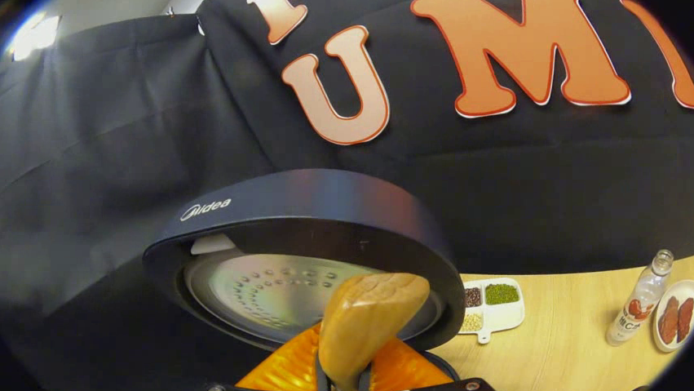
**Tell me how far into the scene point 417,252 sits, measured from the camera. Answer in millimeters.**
98 mm.

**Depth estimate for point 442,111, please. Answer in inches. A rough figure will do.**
19 in.

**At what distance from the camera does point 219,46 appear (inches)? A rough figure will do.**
26 in.

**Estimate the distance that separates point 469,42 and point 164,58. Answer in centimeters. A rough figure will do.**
90 cm.

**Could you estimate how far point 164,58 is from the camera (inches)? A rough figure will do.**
24 in.

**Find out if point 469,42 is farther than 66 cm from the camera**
No.

